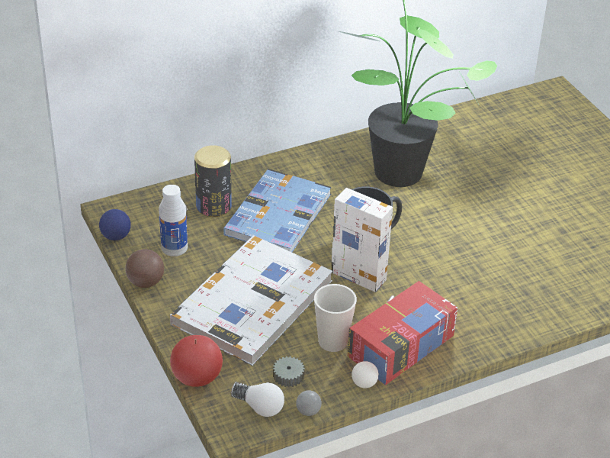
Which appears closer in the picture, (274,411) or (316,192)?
(274,411)

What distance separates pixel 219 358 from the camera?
2.078 metres

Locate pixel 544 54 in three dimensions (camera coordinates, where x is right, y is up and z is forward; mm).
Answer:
(824, 601, 4518)

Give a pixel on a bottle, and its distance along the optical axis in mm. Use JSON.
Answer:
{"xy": [173, 222], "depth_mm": 2288}

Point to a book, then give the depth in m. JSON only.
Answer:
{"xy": [278, 210], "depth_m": 2.417}

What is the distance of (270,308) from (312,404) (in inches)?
9.10

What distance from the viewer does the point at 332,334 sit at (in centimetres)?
213.8

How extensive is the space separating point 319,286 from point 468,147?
52.2 cm

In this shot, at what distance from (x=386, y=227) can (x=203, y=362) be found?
1.300 feet

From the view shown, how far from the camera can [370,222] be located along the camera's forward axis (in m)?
2.190

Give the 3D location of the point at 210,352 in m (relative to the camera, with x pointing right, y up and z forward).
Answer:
(-0.150, -0.194, 2.066)

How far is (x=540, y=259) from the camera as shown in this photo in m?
2.359

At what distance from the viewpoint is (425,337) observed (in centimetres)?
213.3

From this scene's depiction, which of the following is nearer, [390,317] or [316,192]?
[390,317]

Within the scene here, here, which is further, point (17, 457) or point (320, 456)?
point (17, 457)

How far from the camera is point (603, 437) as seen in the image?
192.2cm

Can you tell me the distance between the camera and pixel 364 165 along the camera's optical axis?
8.379 feet

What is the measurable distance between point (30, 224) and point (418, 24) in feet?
5.824

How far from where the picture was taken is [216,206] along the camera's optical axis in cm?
240.3
